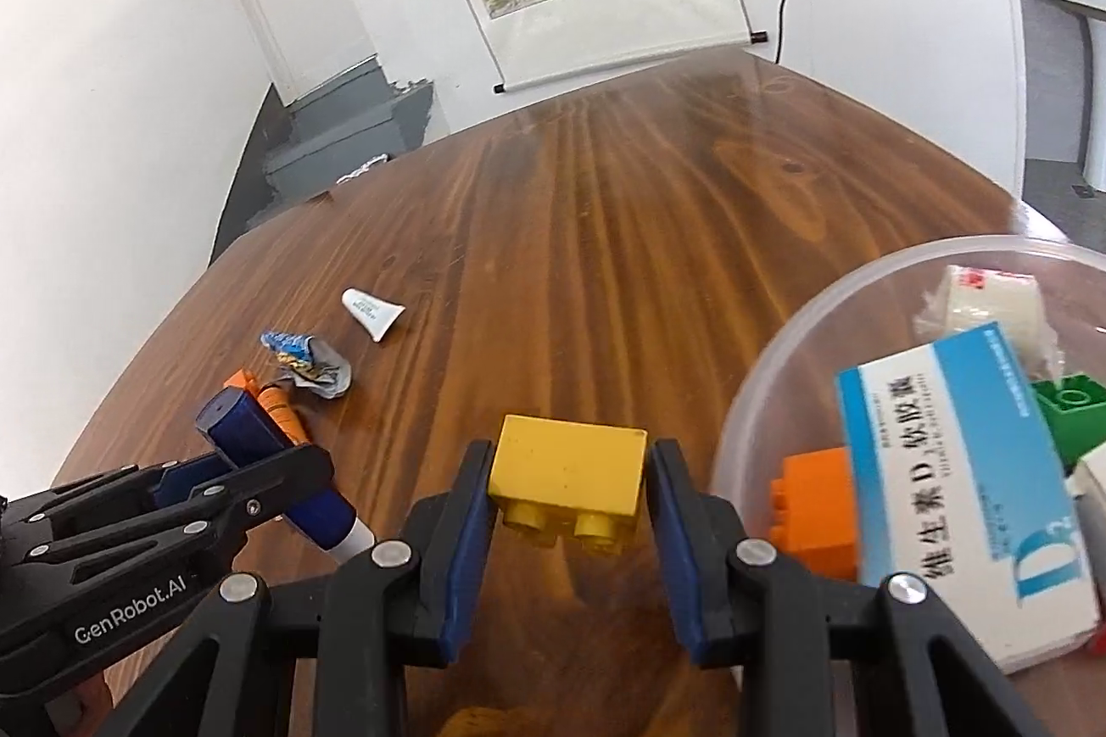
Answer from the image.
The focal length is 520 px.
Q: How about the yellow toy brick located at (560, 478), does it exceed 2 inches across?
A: No
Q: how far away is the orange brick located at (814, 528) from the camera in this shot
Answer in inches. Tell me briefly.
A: Roughly 4.5 inches.
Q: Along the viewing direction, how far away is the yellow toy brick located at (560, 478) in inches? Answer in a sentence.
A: I'd estimate 4.1 inches.
